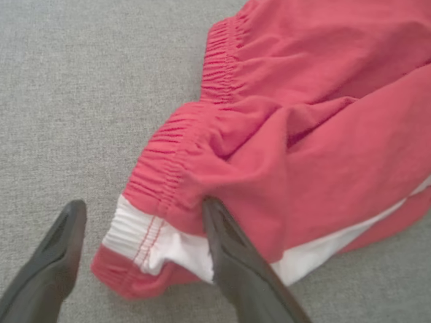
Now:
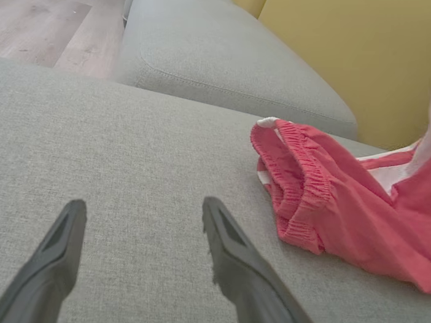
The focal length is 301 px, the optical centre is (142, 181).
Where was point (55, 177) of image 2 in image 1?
[77, 68]
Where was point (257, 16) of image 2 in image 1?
out of view
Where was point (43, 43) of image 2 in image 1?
out of view
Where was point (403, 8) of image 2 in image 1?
out of view
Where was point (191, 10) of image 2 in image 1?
out of view
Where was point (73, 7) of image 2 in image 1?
out of view
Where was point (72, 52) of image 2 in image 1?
out of view
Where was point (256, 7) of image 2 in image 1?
out of view
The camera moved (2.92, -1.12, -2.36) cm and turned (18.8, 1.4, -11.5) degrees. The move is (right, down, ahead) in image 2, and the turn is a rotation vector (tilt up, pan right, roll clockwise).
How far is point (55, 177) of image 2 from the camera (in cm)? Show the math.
Match in image 1: (77, 68)
Lens distortion: small
Corrected for the turn = (77, 68) rotated by (-18.8, -1.4, 11.5) degrees = (87, 160)
Parallax in x = 87 - 55 = 32 px
Pixels from centre = 87 - 142 = -55 px
Depth = (focal length · move right - pixels from centre · move ahead) / parallax = (301 · 2.92 - (-55) · (-2.36)) / 32 = (878.92 - 129.8) / 32 = 749.12 / 32 = 23.4 cm
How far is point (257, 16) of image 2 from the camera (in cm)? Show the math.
Match in image 1: out of view, so can't triangulate
Depth by eye ≈ 151.6 cm
